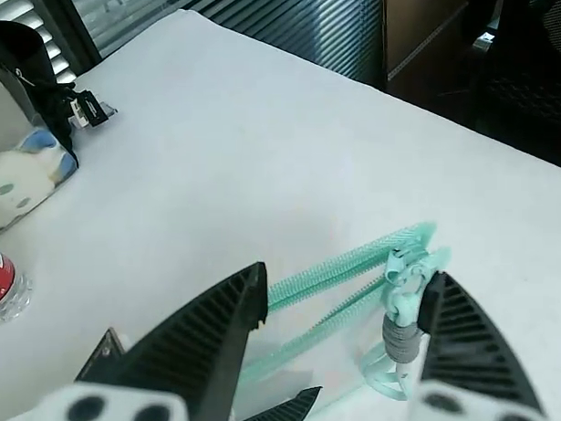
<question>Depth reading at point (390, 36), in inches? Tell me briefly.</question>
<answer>40.9 inches.</answer>
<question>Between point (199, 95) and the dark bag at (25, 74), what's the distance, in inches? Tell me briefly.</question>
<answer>Estimated: 8.0 inches.</answer>
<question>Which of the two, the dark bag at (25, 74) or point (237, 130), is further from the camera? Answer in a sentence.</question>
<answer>Point (237, 130) is the more distant one.</answer>
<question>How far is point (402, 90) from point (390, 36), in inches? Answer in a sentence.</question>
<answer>I'd say 7.9 inches.</answer>
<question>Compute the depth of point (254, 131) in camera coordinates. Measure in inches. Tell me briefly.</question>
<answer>Looks like 19.7 inches.</answer>
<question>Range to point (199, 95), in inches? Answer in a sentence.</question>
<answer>It's roughly 21.5 inches from the lens.</answer>
